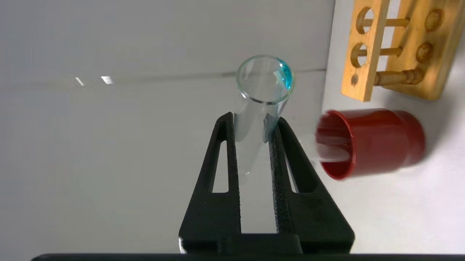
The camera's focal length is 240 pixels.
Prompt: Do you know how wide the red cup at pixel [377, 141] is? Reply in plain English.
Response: Probably around 7.2 cm.

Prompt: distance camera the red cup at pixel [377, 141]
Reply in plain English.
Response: Roughly 24.2 cm from the viewpoint.

